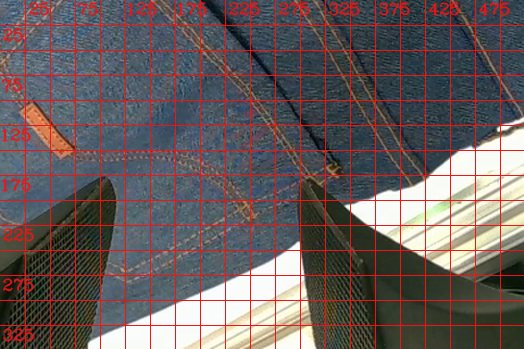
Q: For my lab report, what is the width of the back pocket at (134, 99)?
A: For the back pocket at (134, 99), the width is 145 mm.
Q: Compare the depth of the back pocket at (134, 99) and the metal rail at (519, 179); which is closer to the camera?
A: Of the back pocket at (134, 99) and the metal rail at (519, 179), the one in front from the camera's view is the back pocket.
